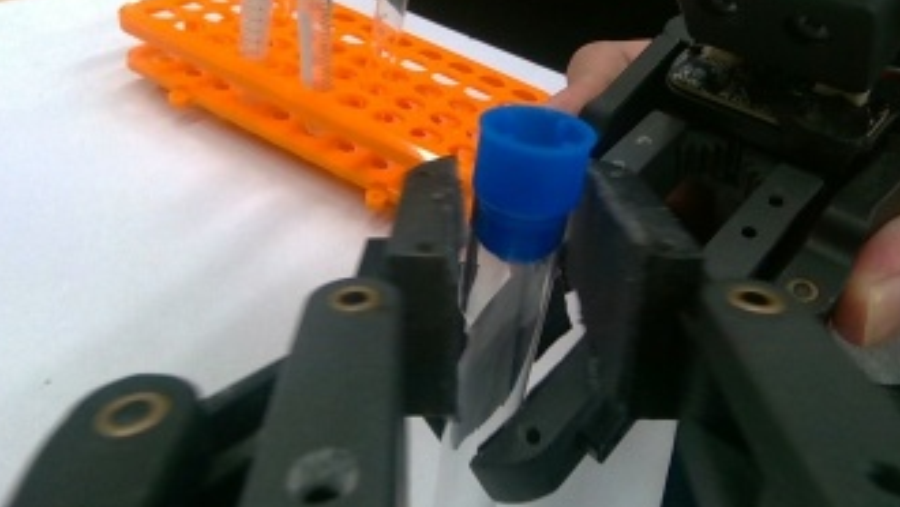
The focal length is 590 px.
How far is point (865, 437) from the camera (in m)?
0.05
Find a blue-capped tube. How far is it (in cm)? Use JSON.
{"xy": [514, 279], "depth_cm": 8.9}
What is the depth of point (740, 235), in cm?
12.2
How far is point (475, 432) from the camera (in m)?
0.10
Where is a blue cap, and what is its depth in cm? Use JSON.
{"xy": [514, 219], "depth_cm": 8.4}
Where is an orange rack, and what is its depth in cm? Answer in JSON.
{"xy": [394, 118], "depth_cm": 31.4}
